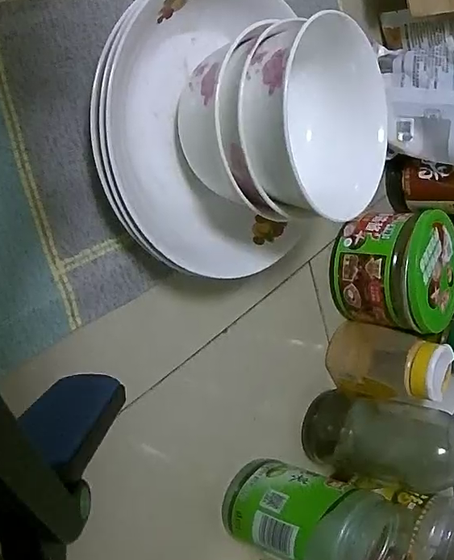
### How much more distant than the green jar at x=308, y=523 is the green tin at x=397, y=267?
Around 6.9 centimeters

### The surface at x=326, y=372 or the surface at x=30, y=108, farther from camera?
The surface at x=326, y=372

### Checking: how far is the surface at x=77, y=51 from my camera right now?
Around 30.1 centimeters

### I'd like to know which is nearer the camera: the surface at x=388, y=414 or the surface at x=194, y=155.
The surface at x=194, y=155

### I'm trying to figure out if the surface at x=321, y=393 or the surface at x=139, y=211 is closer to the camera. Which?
The surface at x=139, y=211

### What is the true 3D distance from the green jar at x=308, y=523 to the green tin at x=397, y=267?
Around 20.2 centimeters

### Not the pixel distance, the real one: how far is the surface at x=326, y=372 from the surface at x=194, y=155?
Around 26.3 centimeters

